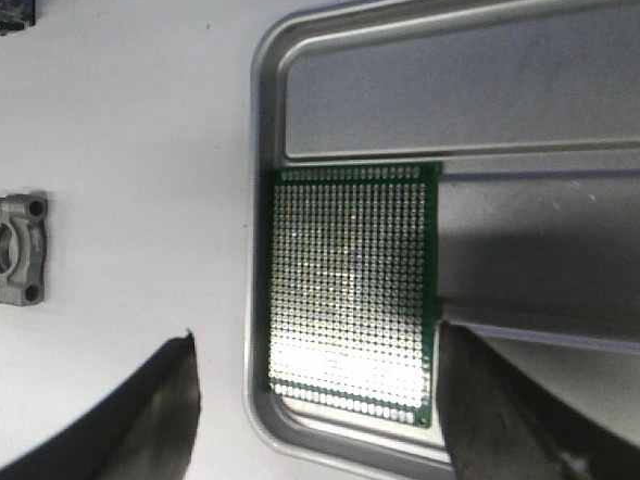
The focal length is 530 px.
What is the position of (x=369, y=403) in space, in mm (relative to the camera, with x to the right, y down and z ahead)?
(16, 52, 172)

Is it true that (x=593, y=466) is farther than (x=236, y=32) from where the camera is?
No

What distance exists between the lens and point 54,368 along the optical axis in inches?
10.01

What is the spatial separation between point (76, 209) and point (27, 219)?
0.082ft

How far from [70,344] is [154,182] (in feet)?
0.30

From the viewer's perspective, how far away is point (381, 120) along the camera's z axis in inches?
6.62

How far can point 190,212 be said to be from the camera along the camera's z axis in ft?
0.69

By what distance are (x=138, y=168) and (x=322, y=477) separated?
0.14 meters

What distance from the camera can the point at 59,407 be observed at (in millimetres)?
253

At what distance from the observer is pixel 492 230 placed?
153mm

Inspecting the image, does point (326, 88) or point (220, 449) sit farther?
point (220, 449)

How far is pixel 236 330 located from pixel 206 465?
0.05 metres

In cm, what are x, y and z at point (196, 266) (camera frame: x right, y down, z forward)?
(-4.9, 1.0, 21.0)

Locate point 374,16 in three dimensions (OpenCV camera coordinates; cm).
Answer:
(1.7, -7.0, 16.6)

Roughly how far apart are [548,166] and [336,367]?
0.09 meters

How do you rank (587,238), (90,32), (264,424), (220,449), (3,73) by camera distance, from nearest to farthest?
(587,238) < (264,424) < (220,449) < (90,32) < (3,73)

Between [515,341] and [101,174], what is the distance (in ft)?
0.60

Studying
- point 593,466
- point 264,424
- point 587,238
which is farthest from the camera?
point 264,424

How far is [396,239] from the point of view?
0.17 metres

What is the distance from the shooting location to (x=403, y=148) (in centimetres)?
16.5

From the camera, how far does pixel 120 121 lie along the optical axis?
0.757 feet

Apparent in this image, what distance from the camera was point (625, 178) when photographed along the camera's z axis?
137 mm
